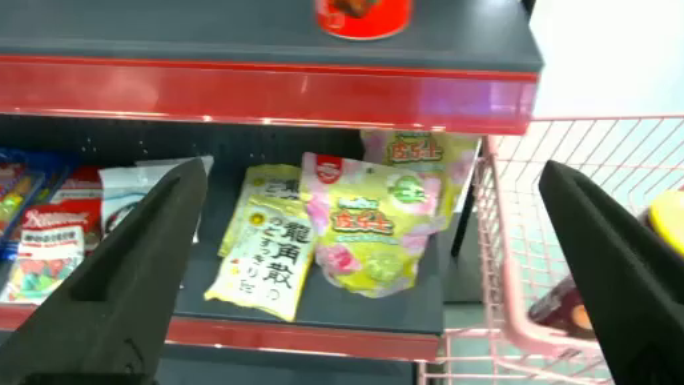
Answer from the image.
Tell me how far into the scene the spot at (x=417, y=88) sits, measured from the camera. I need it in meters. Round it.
Estimated at 0.28 meters.

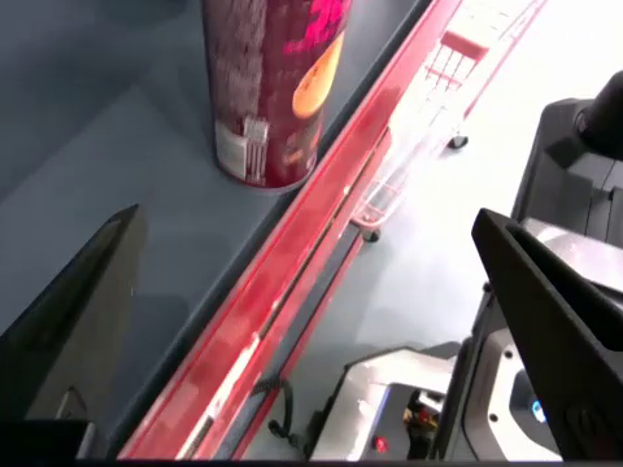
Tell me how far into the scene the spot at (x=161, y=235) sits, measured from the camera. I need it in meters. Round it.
Estimated at 0.25 meters.

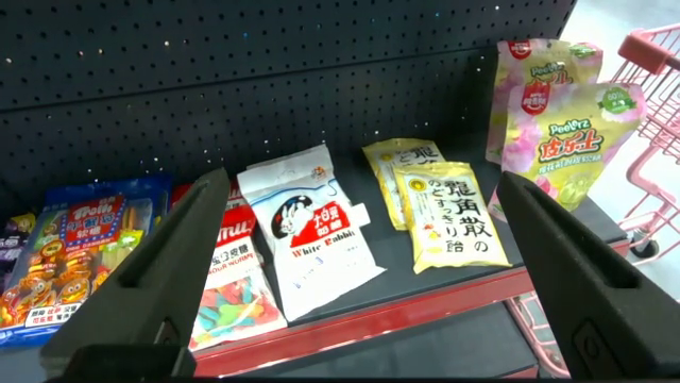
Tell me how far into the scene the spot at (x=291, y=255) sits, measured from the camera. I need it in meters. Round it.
Estimated at 0.44 meters.

